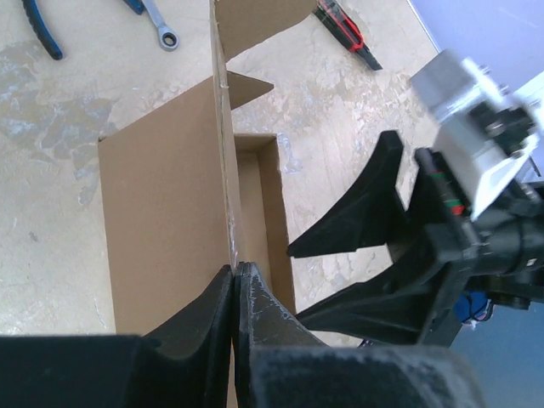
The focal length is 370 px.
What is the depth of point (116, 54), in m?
0.393
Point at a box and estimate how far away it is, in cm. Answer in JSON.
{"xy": [193, 206], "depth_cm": 21.4}
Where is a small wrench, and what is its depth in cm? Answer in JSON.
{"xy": [168, 38], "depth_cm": 41.8}
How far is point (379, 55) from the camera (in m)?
0.551
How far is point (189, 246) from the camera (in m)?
0.217
